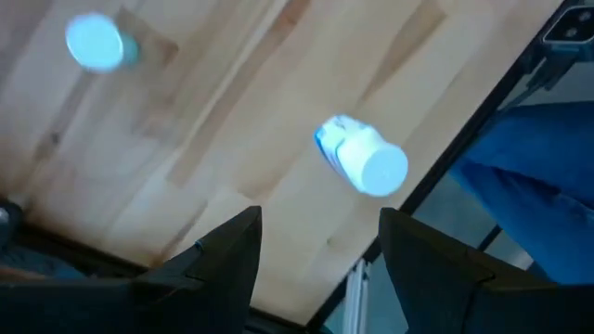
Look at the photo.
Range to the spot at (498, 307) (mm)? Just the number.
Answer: 55
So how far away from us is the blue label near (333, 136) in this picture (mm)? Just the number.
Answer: 249
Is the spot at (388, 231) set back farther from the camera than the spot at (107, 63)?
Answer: no
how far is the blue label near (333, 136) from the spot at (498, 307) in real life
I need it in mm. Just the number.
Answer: 202
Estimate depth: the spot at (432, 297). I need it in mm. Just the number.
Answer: 75
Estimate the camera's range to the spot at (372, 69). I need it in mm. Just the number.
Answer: 278
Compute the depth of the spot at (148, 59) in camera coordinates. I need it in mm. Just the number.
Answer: 223
